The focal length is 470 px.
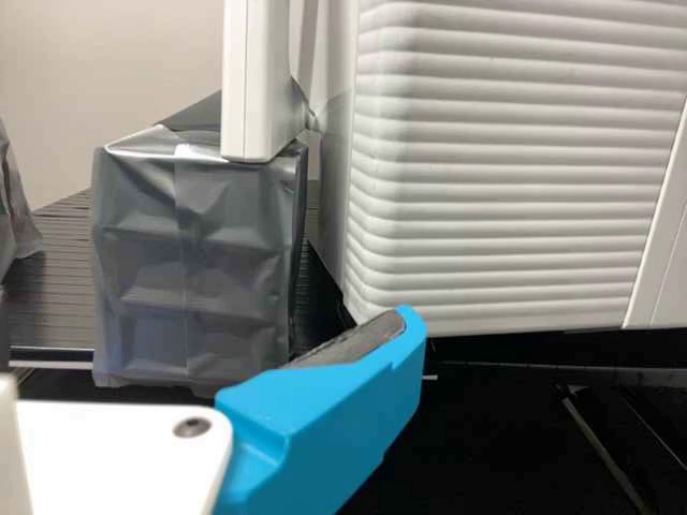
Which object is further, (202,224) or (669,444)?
(669,444)

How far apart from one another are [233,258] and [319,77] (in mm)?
131

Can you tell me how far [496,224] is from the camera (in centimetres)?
19.2

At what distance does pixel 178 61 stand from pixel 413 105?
26.40 inches

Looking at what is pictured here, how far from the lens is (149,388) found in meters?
0.248

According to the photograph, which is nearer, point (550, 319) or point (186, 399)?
point (550, 319)

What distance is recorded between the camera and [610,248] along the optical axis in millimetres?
204

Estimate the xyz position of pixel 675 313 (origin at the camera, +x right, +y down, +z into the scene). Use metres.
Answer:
(0.157, 0.026, 0.224)

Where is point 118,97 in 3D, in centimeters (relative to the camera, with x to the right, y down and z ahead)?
(-35.7, -25.7, 75.3)

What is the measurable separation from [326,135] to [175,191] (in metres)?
0.098

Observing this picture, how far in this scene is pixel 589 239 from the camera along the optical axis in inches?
7.91

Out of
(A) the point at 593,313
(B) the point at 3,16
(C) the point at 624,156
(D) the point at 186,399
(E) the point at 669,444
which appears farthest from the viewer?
(B) the point at 3,16

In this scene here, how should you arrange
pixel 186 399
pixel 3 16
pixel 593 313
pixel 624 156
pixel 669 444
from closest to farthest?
pixel 624 156 < pixel 593 313 < pixel 186 399 < pixel 669 444 < pixel 3 16

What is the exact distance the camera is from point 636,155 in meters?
0.193

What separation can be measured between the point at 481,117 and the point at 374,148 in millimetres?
42

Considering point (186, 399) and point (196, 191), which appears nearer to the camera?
point (196, 191)

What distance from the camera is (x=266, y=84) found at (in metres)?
0.184

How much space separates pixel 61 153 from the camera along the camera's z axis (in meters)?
0.791

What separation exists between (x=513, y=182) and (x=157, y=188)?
146mm

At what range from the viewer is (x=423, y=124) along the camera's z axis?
176 millimetres

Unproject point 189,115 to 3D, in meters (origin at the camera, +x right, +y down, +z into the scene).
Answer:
(-0.079, -0.074, 0.242)

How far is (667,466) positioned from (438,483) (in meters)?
0.207

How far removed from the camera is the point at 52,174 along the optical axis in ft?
2.640
